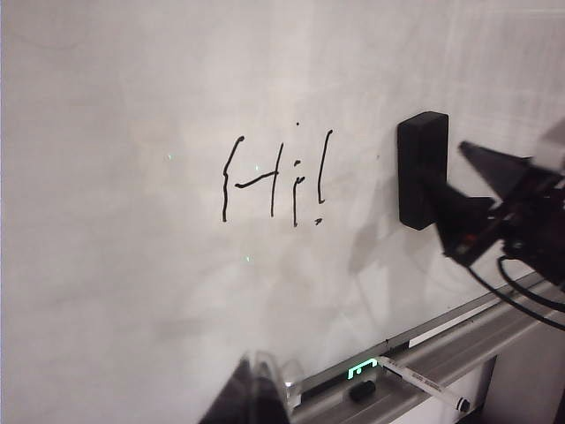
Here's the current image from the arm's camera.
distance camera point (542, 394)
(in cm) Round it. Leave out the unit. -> 131
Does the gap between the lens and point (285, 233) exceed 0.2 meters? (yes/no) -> Yes
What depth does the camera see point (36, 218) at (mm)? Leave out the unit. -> 264
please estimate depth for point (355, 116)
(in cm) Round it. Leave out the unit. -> 38
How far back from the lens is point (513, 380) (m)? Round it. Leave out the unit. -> 1.43
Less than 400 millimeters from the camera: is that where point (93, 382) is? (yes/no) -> Yes
